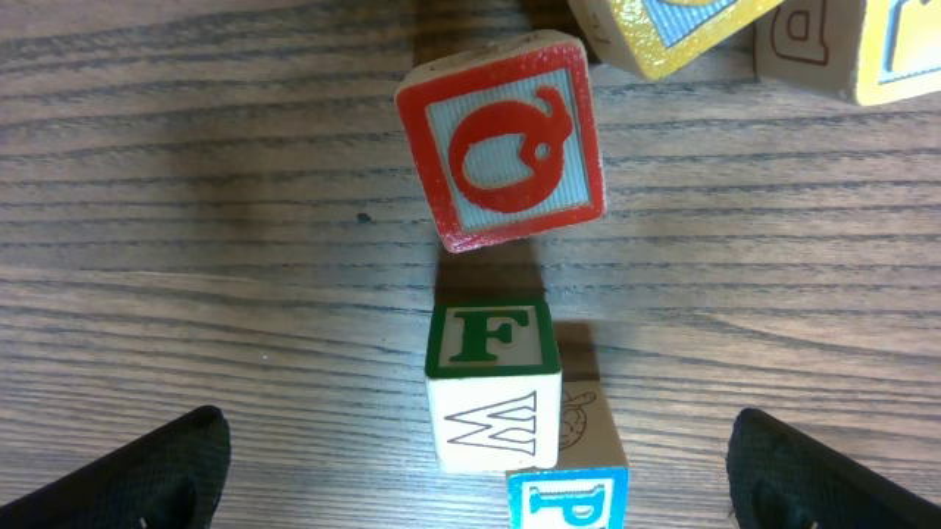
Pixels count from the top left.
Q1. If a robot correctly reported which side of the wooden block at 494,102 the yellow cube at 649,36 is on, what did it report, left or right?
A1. right

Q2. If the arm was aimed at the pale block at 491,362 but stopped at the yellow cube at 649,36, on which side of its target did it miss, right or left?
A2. right

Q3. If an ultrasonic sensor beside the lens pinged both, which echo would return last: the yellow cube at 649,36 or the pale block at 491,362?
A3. the pale block

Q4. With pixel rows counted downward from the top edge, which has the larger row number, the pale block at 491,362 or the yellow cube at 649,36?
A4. the pale block

